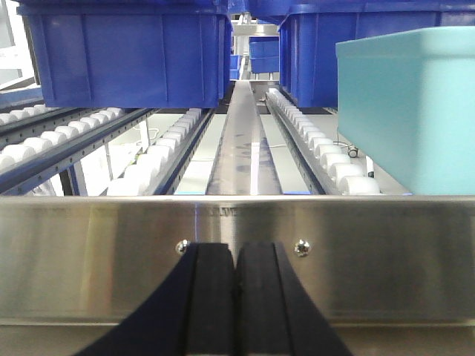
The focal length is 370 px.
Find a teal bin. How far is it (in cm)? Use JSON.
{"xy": [409, 112], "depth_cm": 24.7}
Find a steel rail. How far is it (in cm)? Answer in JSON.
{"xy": [386, 253], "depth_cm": 19.1}
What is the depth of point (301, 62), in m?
0.64
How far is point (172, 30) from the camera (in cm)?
60.8
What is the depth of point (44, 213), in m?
0.20
